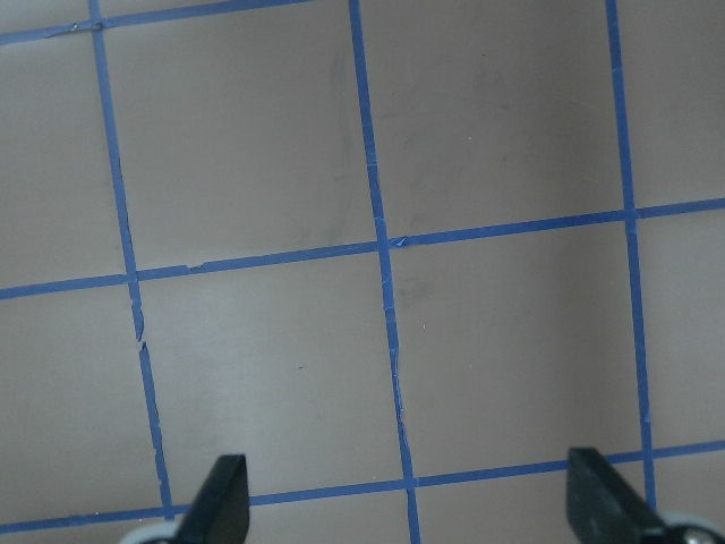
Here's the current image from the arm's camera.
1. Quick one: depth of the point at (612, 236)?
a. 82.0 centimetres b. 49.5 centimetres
b
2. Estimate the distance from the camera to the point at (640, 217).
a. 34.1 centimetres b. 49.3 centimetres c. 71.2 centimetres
b
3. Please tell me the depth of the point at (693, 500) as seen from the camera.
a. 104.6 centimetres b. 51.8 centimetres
b
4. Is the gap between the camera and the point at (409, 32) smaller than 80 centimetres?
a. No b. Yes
b
